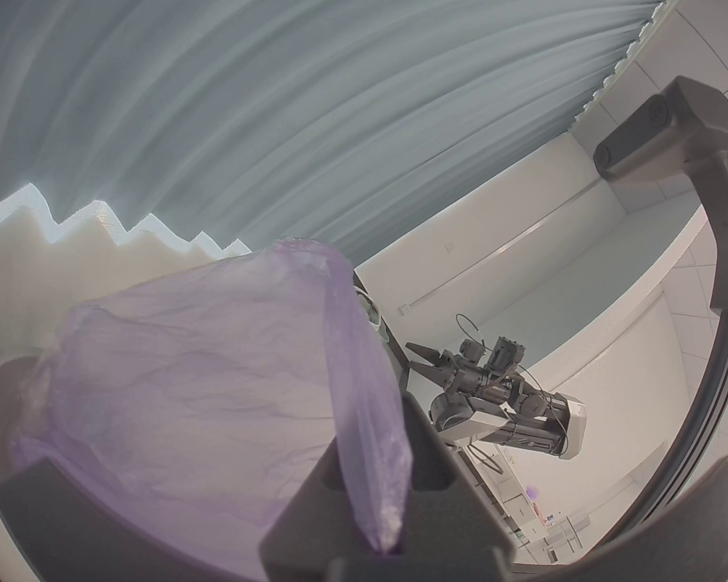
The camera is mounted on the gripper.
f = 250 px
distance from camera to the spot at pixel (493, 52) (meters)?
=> 0.512 m or so.
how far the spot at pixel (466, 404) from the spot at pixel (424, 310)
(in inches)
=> It's about 72.7 in.
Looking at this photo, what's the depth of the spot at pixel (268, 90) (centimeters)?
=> Around 41.8 cm.
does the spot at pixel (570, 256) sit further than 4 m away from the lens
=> No.
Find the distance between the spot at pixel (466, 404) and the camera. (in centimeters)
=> That's 40.1 cm.
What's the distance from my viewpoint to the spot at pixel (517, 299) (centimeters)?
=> The camera is 199.2 cm from the spot at pixel (517, 299).
